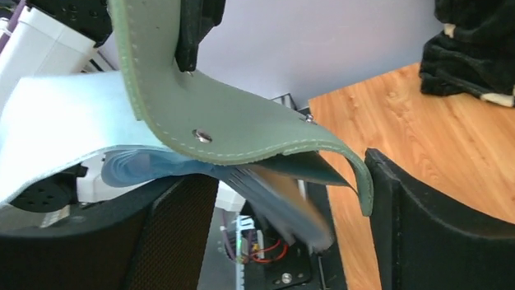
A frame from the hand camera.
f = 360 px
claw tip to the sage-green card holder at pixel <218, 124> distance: 46 millimetres
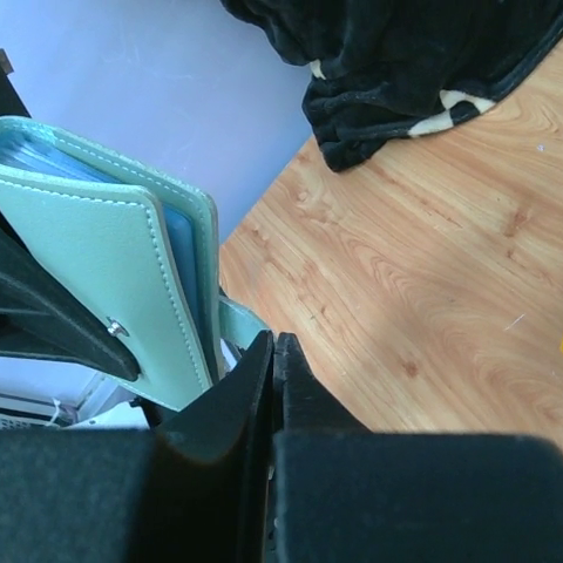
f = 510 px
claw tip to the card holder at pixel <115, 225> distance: 57 millimetres
